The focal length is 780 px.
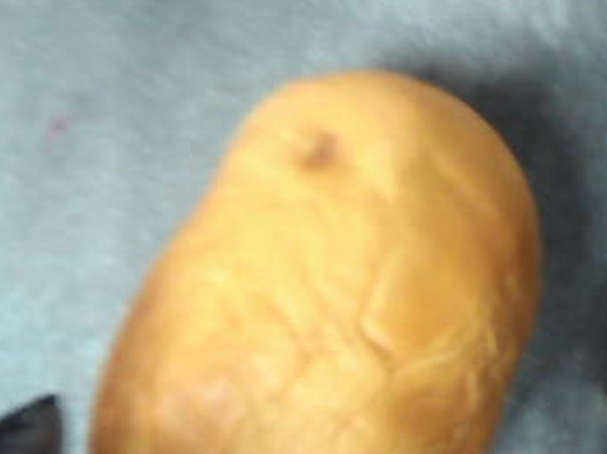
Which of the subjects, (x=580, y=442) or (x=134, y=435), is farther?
(x=580, y=442)

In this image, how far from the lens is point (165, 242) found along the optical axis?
0.155 m

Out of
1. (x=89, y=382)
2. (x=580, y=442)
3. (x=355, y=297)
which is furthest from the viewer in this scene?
(x=89, y=382)

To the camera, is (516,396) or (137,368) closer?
(137,368)

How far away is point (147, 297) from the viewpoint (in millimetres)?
112

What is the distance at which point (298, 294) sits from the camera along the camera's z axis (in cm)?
9.8

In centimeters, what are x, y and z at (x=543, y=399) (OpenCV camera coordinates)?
(4.3, 3.1, 13.8)

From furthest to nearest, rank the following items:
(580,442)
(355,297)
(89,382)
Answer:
(89,382), (580,442), (355,297)

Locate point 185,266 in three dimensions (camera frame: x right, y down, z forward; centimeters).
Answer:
(-1.6, 0.5, 10.7)

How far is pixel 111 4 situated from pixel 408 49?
0.197ft

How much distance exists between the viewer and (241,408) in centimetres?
9.7

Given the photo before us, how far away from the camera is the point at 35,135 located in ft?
0.532

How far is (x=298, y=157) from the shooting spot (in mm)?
107

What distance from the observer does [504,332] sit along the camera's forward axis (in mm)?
102

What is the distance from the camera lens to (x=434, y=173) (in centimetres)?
10.4

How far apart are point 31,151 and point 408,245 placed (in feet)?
0.312

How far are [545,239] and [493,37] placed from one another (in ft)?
0.125

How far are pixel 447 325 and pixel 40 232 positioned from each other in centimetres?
9.7

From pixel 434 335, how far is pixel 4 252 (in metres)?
0.103

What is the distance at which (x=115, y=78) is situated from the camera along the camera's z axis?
0.521ft

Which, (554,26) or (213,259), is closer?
(213,259)

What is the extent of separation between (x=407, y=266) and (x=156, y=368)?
0.036m

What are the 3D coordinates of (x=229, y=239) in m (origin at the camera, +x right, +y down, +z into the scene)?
(-0.010, 0.002, 0.105)
